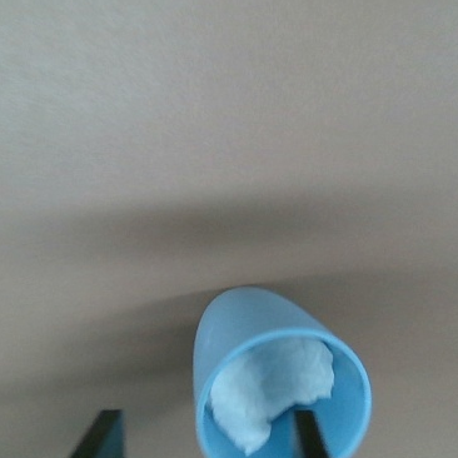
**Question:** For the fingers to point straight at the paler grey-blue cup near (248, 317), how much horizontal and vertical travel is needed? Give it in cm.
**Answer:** right by 1.6 cm, up by 2.3 cm

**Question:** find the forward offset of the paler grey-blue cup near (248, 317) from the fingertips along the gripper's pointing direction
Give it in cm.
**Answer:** roughly 7.8 cm

